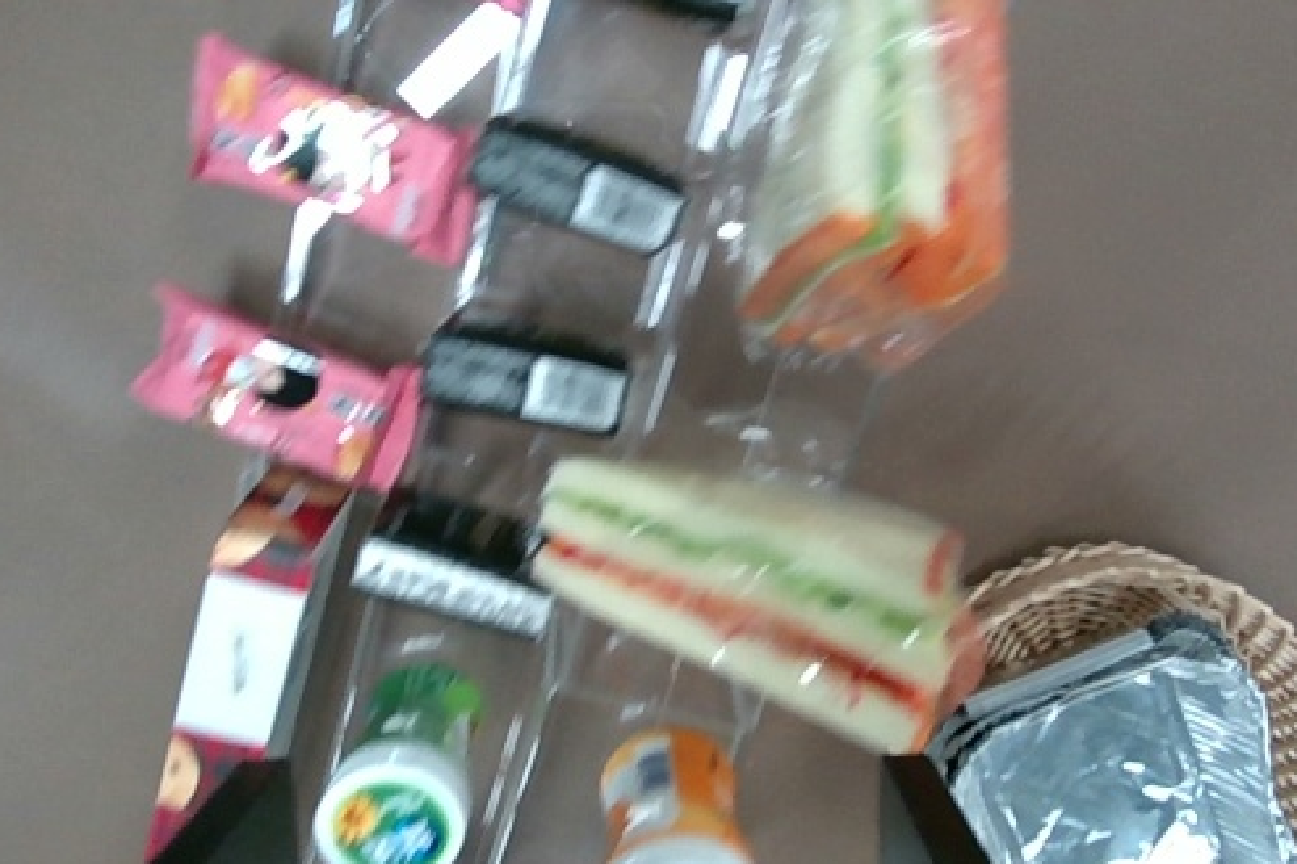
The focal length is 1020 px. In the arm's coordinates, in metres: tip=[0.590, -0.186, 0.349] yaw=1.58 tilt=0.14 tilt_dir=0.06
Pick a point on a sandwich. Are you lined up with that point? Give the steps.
Sandwich: pixel (820, 600)
Going straight down, the gripper lands at: (630, 410)
Error right in the picture ~ 0.056 m
Error up in the picture ~ -0.036 m
Picture right, in the arm's axes = (cos(yaw), sin(yaw)) = (cos(1.58), sin(1.58)) = (-0.009, 1.000)
Picture up, in the arm's axes = (-sin(yaw), cos(yaw)) = (-1.000, -0.009)
Move = error right * picture right + error up * picture up = 0.056 * (-0.009, 1.000) + (-0.036) * (-1.000, -0.009) = (0.035, 0.056) m
Goal = tip + move = (0.590, -0.186) + (0.035, 0.056) = (0.625, -0.130) m
Length of the move = sqrt(0.035**2 + 0.056**2) = 0.066 m
Lined up (within 0.02 m)? 0.066 >= 0.02, so no
